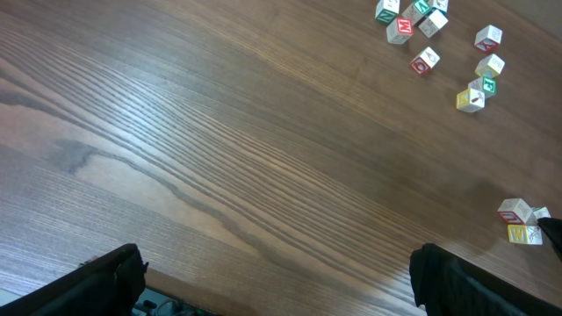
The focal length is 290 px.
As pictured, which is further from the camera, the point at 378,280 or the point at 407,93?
the point at 407,93

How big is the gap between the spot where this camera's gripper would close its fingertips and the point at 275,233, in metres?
0.315

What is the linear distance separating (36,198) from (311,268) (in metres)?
0.366

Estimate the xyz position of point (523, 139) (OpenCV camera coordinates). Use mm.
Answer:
(450, -36, 525)

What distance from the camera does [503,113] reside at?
527 mm

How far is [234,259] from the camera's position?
15.14 inches

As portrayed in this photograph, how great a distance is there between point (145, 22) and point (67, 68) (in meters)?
0.126

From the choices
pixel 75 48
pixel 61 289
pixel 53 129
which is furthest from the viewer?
pixel 75 48

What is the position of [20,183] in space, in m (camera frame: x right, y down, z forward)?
(-0.326, 0.032, 0.351)

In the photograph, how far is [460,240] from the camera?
1.505ft

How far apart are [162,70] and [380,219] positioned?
15.58 inches

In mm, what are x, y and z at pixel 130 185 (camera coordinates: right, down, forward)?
(-201, 36, 376)

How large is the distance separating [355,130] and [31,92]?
1.508 ft

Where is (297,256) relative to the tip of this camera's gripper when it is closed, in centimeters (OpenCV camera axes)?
(2.2, 10.5, 30.7)

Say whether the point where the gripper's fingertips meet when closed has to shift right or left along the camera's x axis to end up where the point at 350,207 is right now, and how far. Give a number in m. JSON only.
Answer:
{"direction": "right", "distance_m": 0.105}

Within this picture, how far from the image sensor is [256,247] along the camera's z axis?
0.394 meters

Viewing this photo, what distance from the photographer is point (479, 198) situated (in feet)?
1.578

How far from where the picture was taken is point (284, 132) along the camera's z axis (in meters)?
0.433

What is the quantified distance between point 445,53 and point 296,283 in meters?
0.484

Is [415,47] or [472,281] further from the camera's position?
[415,47]

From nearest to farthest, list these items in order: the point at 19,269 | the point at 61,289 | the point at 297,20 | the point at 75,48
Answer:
the point at 61,289 → the point at 19,269 → the point at 75,48 → the point at 297,20

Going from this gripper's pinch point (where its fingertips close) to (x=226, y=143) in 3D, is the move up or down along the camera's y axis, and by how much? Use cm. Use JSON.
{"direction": "up", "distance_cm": 5.5}

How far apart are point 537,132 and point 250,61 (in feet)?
1.809

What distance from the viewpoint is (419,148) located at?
476mm

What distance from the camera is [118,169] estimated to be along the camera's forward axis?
377 mm

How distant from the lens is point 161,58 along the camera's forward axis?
418 mm
